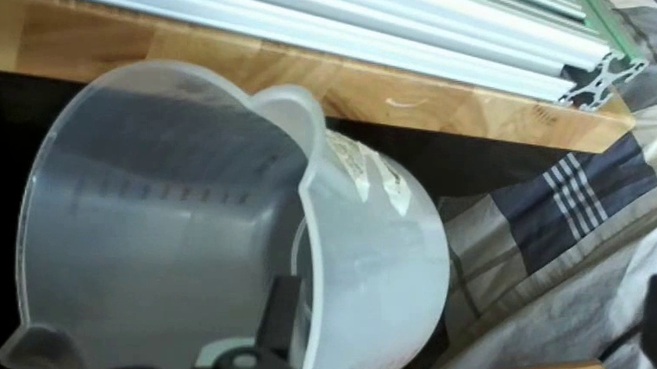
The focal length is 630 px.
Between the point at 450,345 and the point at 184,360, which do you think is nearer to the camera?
the point at 184,360

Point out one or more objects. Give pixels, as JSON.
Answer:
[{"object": "jug", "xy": [379, 268]}]

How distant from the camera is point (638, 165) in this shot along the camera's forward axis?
2.073 ft

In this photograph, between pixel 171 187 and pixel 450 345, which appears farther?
pixel 450 345

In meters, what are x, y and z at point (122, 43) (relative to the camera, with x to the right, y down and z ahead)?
(-0.063, -0.043, 0.201)

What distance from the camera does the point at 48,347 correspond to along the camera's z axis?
21.5 cm

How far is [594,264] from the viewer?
626 millimetres

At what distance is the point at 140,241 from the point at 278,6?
3.87 inches

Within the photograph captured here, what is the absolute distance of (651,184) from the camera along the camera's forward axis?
0.620 m

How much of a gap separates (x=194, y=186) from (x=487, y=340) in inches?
20.67

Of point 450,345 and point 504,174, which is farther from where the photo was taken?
point 450,345

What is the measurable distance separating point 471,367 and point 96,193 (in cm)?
56.4

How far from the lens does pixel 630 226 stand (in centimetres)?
61.8

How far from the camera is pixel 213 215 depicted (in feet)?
0.805

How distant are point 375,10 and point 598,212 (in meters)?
0.497

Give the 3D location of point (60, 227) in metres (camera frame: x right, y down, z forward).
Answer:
(-0.092, 0.015, 0.222)

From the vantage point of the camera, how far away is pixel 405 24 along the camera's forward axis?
9.50 inches

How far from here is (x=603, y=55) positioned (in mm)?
301
